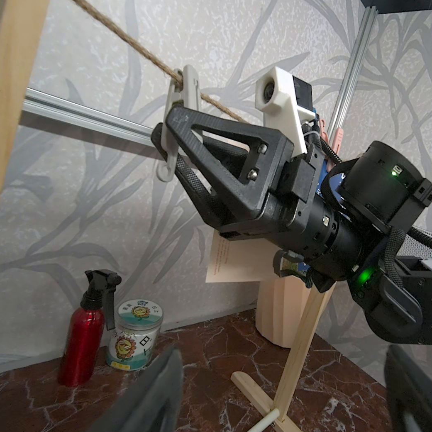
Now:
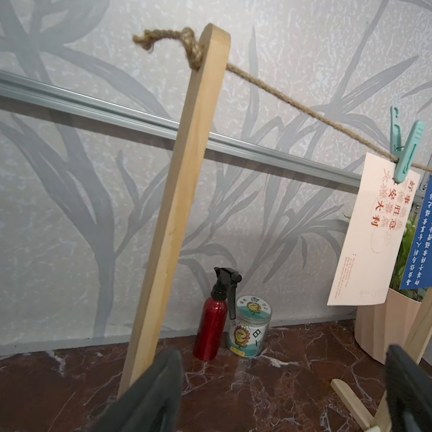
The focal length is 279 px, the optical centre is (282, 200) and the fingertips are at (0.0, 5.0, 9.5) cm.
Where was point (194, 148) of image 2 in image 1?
[4, 91]
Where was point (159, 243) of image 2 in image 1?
out of view
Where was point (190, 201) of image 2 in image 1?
[3, 168]
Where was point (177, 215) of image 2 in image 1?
out of view
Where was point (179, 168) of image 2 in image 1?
out of view
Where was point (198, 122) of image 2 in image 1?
[7, 53]
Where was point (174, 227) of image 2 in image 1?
out of view
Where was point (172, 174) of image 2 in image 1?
out of view
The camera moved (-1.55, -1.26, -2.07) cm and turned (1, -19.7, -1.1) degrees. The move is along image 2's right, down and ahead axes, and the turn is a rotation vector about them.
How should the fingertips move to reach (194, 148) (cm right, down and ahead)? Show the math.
Same point in image 1: (4, 91)
Lens distortion: small
With the camera's turn undone = (4, 91) rotated by (-1, 19.7, 1.1) degrees = (153, 116)
Disparity in x = 153 - 194 = -41 px
Pixels from centre = 153 - 282 = -129 px
Depth = (focal length · move right - pixels from centre · move ahead) / disparity = (279 · (-1.55) - (-129) · (-2.07)) / (-41) = (-432.45 - 267.03) / (-41) = -699.48 / (-41) = 17.1 cm
Right of the camera ≈ -5.4 cm
Down from the camera ≈ -3.0 cm
From the fingertips = (right, down, depth) - fingertips = (-5.4, -3.0, 17.1) - (0.0, 5.0, 9.5) = (-5.4, -8.0, 7.6) cm
Between the fingers? no
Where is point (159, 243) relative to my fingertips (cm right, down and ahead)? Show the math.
Same point in image 1: out of view, so can't triangulate
Depth ≈ 17.8 cm
Right of the camera ≈ -7.8 cm
Down from the camera ≈ 2.6 cm
From the fingertips = (right, down, depth) - fingertips = (-7.8, 2.6, 17.8) - (0.0, 5.0, 9.5) = (-7.8, -2.4, 8.3) cm
Between the fingers? no
